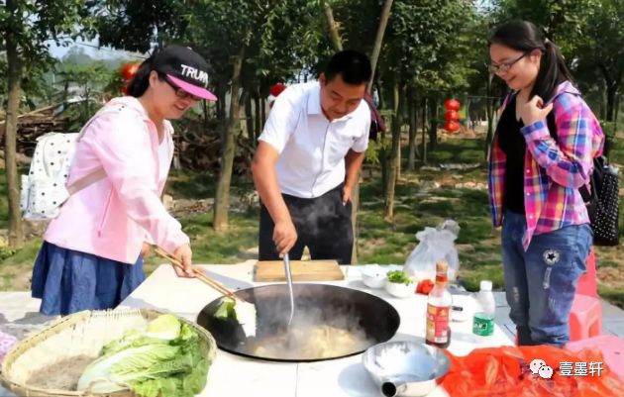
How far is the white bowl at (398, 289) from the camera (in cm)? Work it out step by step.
Opposite edges: (384, 287), (415, 289)
Actual size: about 14.3 cm
Apparent size = sqrt((415 - 384)^2 + (289 - 287)^2) = 31 px
Focal length: about 560 px
Depth = focal length * actual size / apparent size = 560 * 14.3 / 31 = 258.3 cm
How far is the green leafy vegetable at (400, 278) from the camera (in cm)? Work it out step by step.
Opposite edges: (386, 277), (412, 281)
Actual size: about 12.3 cm
Apparent size = sqrt((412 - 386)^2 + (281 - 277)^2) = 26 px
Depth = focal length * actual size / apparent size = 560 * 12.3 / 26 = 264.9 cm
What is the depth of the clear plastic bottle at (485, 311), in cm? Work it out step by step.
Opposite edges: (486, 280), (482, 336)
Actual size: about 21.8 cm
Apparent size = sqrt((486 - 482)^2 + (336 - 280)^2) = 56 px
Depth = focal length * actual size / apparent size = 560 * 21.8 / 56 = 218.0 cm
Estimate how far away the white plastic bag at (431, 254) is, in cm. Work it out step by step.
Opposite edges: (449, 219), (449, 281)
Actual size: about 32.3 cm
Apparent size = 281 - 219 = 62 px
Depth = focal length * actual size / apparent size = 560 * 32.3 / 62 = 291.7 cm
